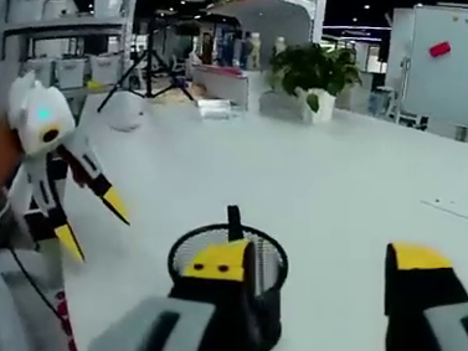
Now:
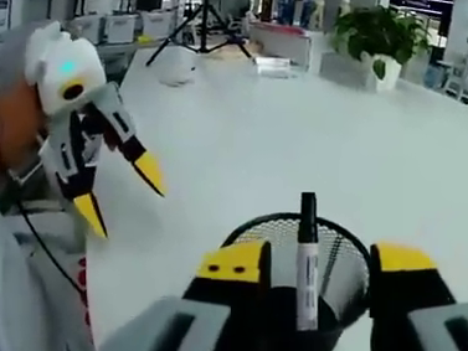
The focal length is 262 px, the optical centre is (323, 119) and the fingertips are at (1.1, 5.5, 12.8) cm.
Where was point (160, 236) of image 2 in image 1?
[128, 259]
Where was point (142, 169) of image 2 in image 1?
[110, 201]
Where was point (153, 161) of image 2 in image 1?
[118, 195]
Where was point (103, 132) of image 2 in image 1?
[73, 171]
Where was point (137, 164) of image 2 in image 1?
[105, 197]
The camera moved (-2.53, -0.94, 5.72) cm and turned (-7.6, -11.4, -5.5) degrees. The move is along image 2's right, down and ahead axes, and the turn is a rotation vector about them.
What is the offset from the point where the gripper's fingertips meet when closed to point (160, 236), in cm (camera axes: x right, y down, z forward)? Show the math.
Match in image 1: (128, 259)
Lens distortion: too large to triangulate
Depth by eye ≈ 21.7 cm
Right of the camera ≈ -17.2 cm
Down from the camera ≈ 12.4 cm
Offset = (right, down, depth) - fingertips = (-17.2, 12.4, 21.7) - (1.1, 5.5, 12.8) = (-18.3, 6.9, 8.9) cm
Between the fingers? no
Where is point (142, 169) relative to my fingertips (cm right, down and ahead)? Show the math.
Match in image 1: (110, 201)
Lens distortion: too large to triangulate
Depth by eye ≈ 20.8 cm
Right of the camera ≈ -17.8 cm
Down from the camera ≈ 4.9 cm
Offset = (right, down, depth) - fingertips = (-17.8, 4.9, 20.8) - (1.1, 5.5, 12.8) = (-18.9, -0.6, 8.0) cm
Between the fingers? no
